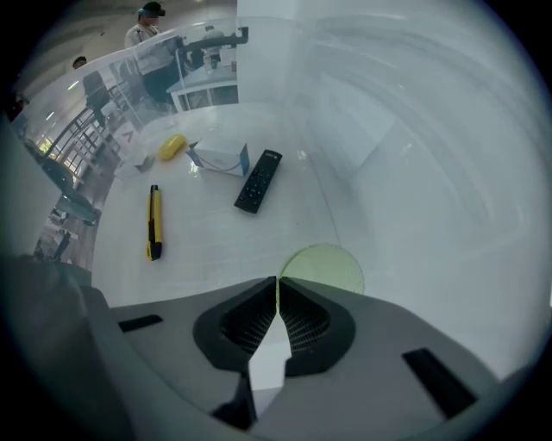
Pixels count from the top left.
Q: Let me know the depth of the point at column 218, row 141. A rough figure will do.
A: 228 millimeters
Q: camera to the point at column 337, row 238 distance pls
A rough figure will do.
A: 255 millimeters
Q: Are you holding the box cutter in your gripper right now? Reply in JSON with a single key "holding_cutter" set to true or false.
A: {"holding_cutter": false}
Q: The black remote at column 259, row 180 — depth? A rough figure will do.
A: 267 millimeters
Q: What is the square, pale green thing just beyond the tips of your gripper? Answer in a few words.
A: It's round, not square: a pale green disc.
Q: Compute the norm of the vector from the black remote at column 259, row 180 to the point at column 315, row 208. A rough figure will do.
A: 133 millimeters
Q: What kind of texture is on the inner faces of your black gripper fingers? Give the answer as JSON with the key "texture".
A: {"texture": "ridged"}
